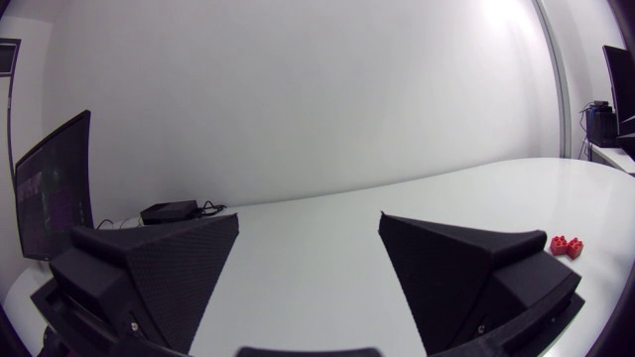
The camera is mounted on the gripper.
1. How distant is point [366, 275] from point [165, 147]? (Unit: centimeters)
86.8 cm.
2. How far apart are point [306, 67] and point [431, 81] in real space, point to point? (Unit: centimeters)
45.7 cm.
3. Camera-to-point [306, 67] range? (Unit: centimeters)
71.7 cm.
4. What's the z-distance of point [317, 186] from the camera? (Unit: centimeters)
80.1 cm.
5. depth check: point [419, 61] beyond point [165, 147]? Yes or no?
No.
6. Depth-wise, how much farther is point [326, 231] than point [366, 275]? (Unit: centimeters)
19.1 cm.
